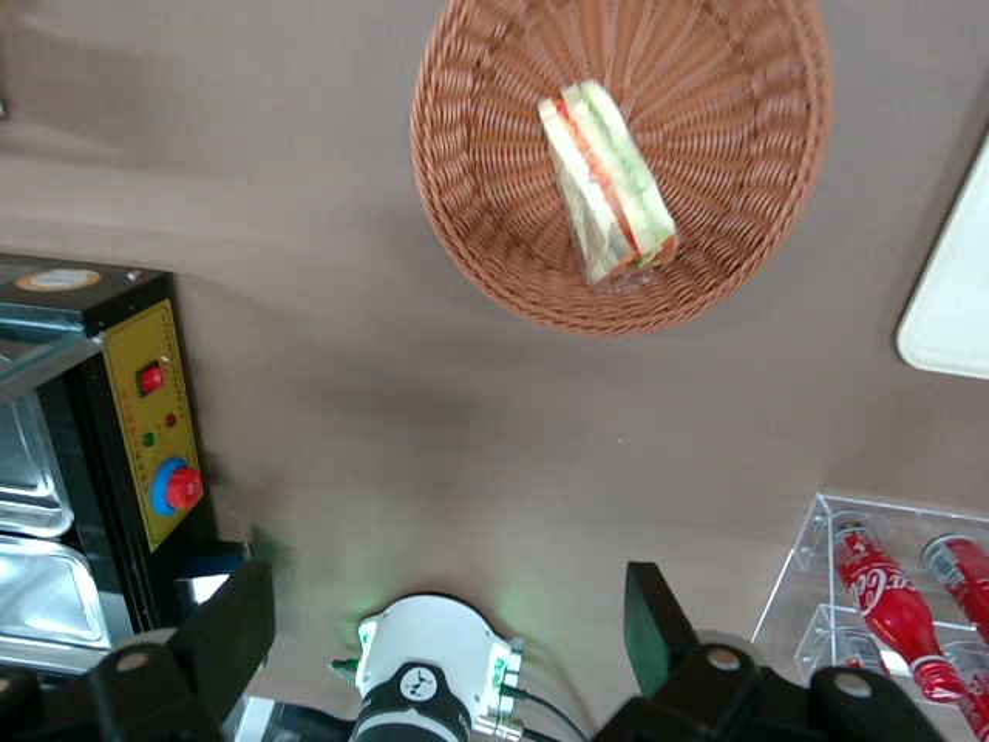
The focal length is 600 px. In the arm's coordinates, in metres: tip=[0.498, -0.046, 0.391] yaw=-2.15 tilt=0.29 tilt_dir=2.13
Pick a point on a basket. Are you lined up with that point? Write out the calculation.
Basket: pixel (510, 263)
Going straight down, the gripper lands at: (536, 254)
Error right in the image ≈ -0.021 m
Error up in the image ≈ -0.004 m
Image right, in the arm's axes = (cos(yaw), sin(yaw)) = (cos(-2.15), sin(-2.15)) = (-0.547, -0.837)
Image up, in the arm's axes = (-sin(yaw), cos(yaw)) = (0.837, -0.547)
Move = error right * image right + error up * image up = -0.021 * (-0.547, -0.837) + (-0.004) * (0.837, -0.547) = (0.008, 0.020) m
Goal = tip + move = (0.498, -0.046) + (0.008, 0.020) = (0.506, -0.026) m
Length of the move = sqrt(0.008^2 + 0.020^2) = 0.022 m
Lined up (within 0.02 m)? 0.022 >= 0.02, so no
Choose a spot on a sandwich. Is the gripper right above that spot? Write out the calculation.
Sandwich: pixel (604, 189)
Going straight down, the gripper lands at: (536, 254)
Error right in the image ≈ 0.050 m
Error up in the image ≈ 0.064 m
Image right, in the arm's axes = (cos(yaw), sin(yaw)) = (cos(-2.15), sin(-2.15)) = (-0.547, -0.837)
Image up, in the arm's axes = (-sin(yaw), cos(yaw)) = (0.837, -0.547)
Move = error right * image right + error up * image up = 0.050 * (-0.547, -0.837) + 0.064 * (0.837, -0.547) = (0.026, -0.077) m
Goal = tip + move = (0.498, -0.046) + (0.026, -0.077) = (0.524, -0.123) m
Length of the move = sqrt(0.026^2 + (-0.077)^2) = 0.081 m
Lined up (within 0.02 m)? 0.081 >= 0.02, so no
